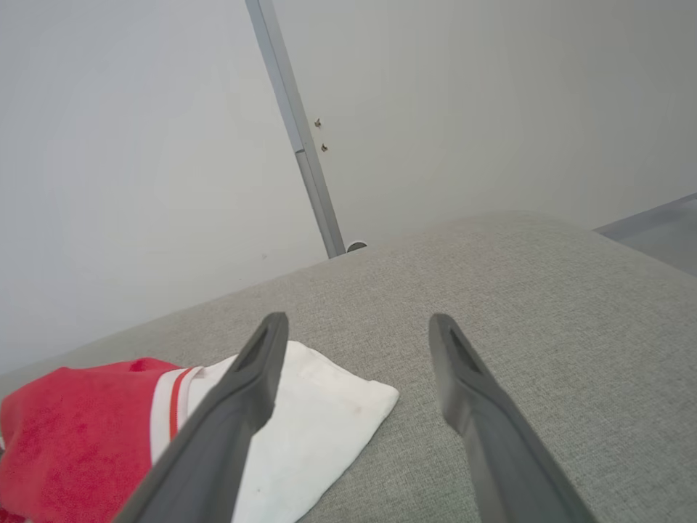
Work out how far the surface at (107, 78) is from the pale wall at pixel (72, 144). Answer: 9.4 cm
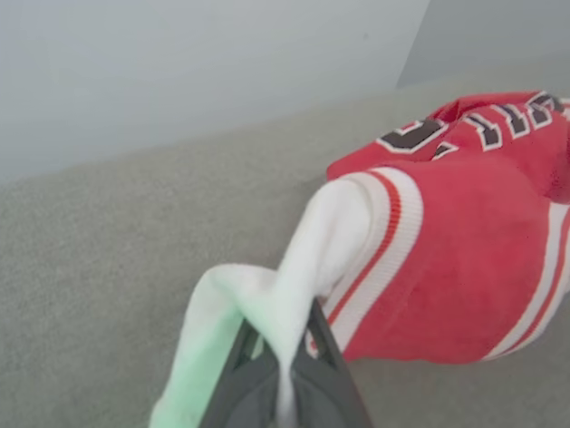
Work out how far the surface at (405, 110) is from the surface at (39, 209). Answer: 27.8 cm
